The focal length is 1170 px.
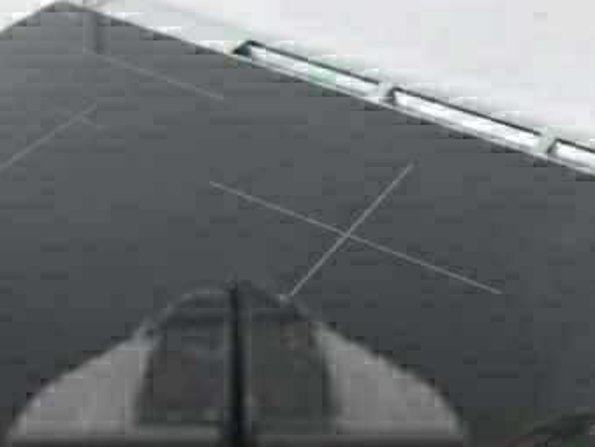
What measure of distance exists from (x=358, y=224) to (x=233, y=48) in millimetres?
248

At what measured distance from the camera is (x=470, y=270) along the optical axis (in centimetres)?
74.2

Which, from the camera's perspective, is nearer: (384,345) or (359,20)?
(384,345)

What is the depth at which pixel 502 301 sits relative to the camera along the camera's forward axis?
71.8 centimetres

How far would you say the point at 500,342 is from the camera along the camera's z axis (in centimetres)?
68.8

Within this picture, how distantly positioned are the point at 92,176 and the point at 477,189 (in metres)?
0.264

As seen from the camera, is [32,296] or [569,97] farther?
[569,97]

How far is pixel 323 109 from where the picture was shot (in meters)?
0.886

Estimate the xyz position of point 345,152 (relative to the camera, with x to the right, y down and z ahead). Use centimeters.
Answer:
(3.4, -5.1, 84.1)

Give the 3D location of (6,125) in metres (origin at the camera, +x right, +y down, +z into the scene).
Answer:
(-0.207, -0.070, 0.833)

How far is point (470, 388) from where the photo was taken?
653mm

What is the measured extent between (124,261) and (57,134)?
0.504 ft

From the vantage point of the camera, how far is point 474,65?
88.5cm

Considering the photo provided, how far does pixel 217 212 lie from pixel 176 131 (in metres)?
0.102

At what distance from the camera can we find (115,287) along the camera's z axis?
69.8 cm

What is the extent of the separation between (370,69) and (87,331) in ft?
1.197

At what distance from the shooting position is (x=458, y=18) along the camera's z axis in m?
0.872

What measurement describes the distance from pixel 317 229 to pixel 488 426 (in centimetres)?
19.3

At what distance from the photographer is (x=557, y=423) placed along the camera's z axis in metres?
0.608

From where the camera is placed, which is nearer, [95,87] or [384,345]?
[384,345]

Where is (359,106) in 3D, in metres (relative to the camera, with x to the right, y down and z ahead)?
(0.047, -0.089, 0.895)
